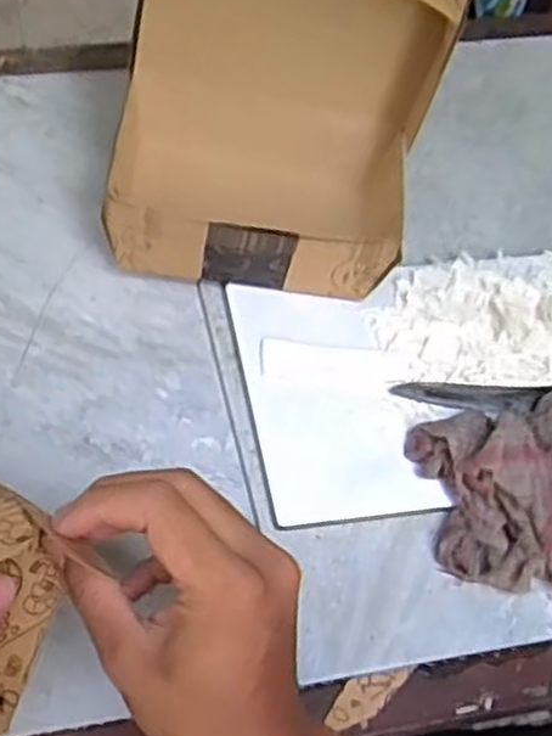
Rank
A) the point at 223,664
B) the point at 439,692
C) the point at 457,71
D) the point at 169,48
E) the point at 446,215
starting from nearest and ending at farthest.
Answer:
the point at 223,664, the point at 439,692, the point at 169,48, the point at 446,215, the point at 457,71

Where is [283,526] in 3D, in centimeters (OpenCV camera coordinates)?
(0.5, 9.6, 52.1)

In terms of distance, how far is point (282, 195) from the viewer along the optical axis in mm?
635

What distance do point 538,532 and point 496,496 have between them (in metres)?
0.03

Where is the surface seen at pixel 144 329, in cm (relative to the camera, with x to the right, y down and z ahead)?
(-8.9, -2.5, 59.0)

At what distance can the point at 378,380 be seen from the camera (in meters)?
0.58

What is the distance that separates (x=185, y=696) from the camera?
0.32 metres

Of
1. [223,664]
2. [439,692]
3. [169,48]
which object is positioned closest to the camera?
[223,664]

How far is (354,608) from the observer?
50.6cm

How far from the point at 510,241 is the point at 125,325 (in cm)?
28.7

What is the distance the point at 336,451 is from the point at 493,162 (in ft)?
0.96

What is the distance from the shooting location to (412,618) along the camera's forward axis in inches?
19.90

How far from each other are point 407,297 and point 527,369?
0.299 feet

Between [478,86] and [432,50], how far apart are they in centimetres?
20.1

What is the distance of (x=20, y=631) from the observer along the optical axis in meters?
0.35

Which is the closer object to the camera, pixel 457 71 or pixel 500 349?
pixel 500 349

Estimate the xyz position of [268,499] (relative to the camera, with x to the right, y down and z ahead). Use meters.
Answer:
(-0.005, 0.081, 0.530)

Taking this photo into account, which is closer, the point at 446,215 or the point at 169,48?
the point at 169,48

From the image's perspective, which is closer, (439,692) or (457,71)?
(439,692)

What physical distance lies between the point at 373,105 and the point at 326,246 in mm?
110

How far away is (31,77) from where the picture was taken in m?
0.70

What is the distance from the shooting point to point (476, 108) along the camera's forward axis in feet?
2.45

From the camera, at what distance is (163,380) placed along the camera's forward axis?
56.8 cm
